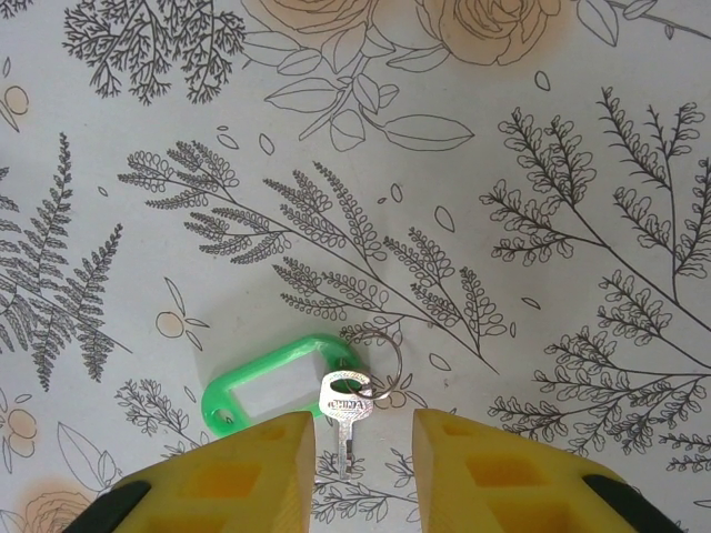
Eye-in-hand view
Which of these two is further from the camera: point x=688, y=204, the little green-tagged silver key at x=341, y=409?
The little green-tagged silver key at x=341, y=409.
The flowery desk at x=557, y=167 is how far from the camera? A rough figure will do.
10 centimeters.
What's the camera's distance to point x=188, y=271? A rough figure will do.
12 centimeters.
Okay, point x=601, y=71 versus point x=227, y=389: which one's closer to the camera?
Point x=601, y=71.
